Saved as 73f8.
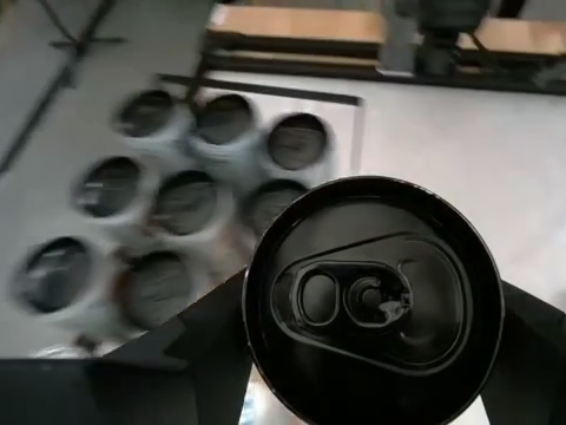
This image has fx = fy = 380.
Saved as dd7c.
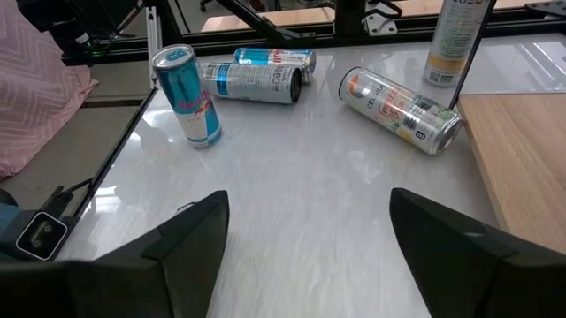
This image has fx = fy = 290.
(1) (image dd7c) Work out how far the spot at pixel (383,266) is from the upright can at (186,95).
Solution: About 293 millimetres
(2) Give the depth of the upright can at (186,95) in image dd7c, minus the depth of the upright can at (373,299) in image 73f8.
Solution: 271 millimetres
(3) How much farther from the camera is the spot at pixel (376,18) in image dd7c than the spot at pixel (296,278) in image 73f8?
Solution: 469 millimetres
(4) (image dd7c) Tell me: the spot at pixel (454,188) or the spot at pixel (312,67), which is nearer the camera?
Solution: The spot at pixel (454,188)
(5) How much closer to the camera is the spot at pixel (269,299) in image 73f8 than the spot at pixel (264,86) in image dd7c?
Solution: 342 millimetres
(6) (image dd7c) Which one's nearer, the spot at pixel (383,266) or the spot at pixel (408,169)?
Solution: The spot at pixel (383,266)
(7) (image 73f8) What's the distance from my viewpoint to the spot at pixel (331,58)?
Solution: About 623 millimetres
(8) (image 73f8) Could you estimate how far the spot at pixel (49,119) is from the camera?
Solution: About 1836 millimetres
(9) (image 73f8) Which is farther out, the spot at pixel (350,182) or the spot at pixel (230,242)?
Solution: The spot at pixel (230,242)
